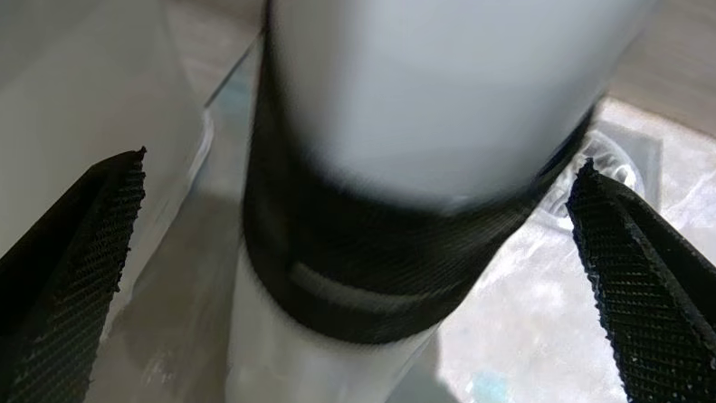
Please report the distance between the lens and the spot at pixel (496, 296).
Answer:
About 31.1 centimetres
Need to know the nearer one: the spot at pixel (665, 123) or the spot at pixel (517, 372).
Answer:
The spot at pixel (517, 372)
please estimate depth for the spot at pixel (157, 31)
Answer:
About 23.8 centimetres
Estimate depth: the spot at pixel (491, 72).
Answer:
About 7.6 centimetres
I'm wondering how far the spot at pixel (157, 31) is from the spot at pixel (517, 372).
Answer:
About 22.8 centimetres
